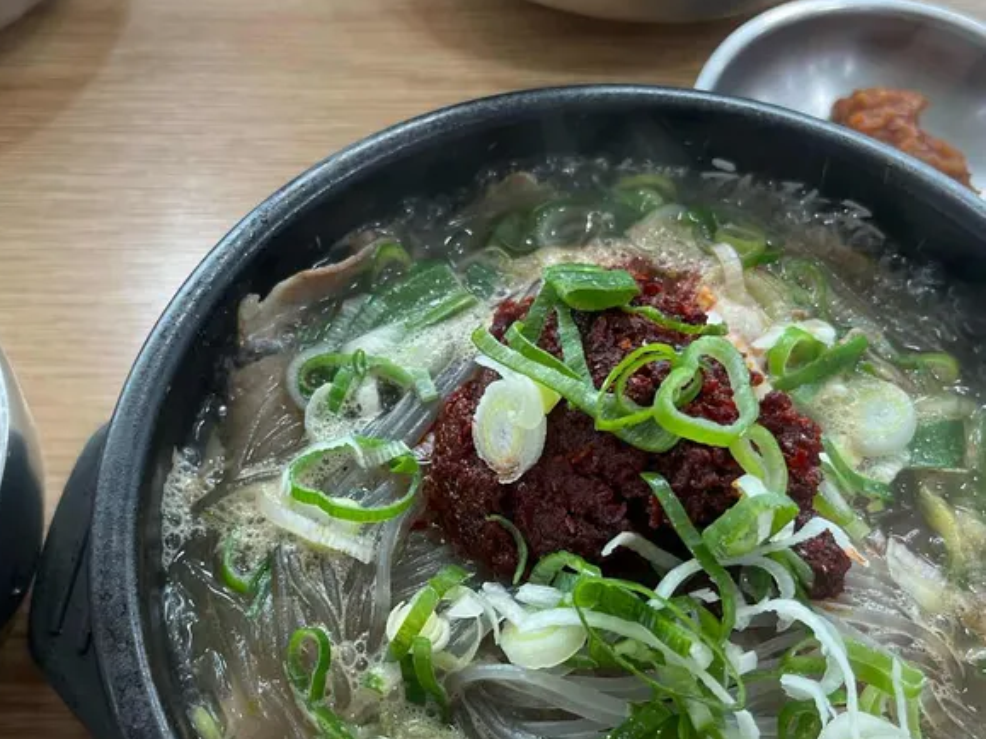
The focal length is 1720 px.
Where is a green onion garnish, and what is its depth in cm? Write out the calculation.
Pixel: (697, 547)
Edge pixels: (653, 472), (736, 615)
Apparent span = √((736 − 653)² + (615 − 472)²) = 165 px
Actual span ≈ 2.4 cm
Depth = focal length × actual span ÷ apparent span = 1720 × 2.4 ÷ 165 = 25.0 cm
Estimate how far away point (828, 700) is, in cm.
25.0
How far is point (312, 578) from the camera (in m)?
0.272
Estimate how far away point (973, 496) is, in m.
0.281
